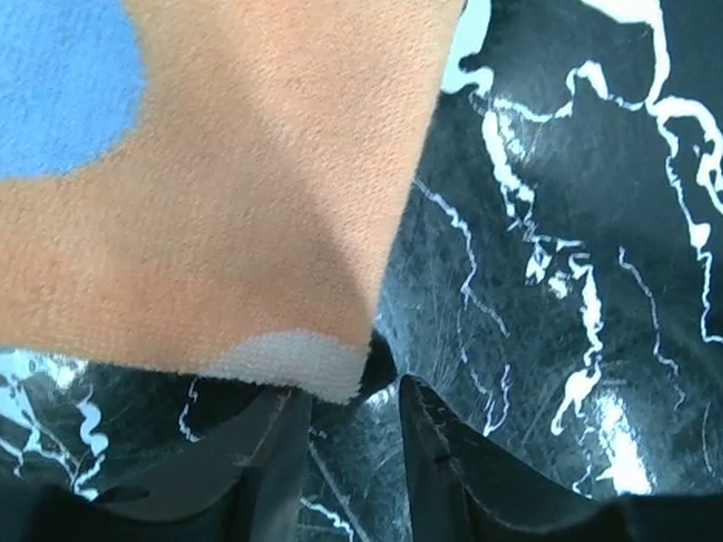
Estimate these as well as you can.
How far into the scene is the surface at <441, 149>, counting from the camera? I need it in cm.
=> Depth: 15.0 cm.
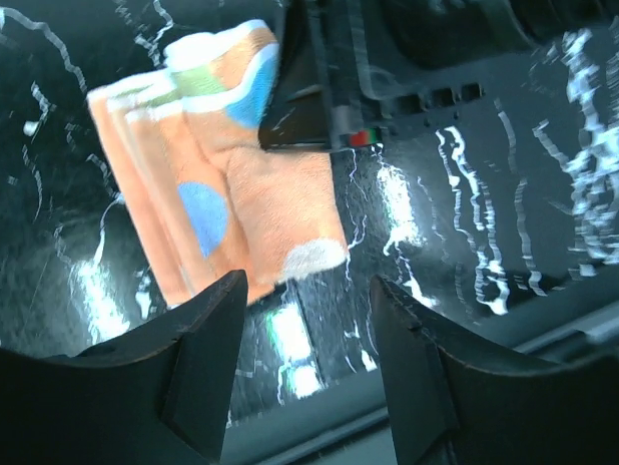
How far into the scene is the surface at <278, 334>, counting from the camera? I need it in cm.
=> Depth: 24.1 cm.
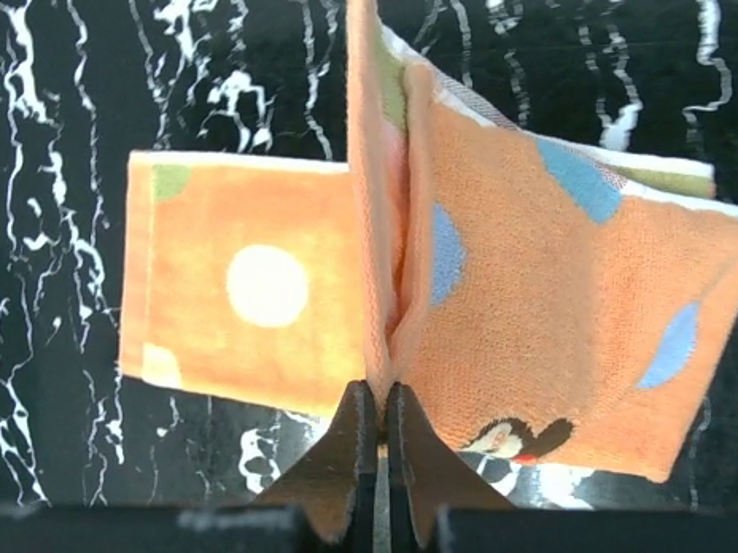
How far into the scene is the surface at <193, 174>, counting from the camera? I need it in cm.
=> Depth: 32.8 cm.
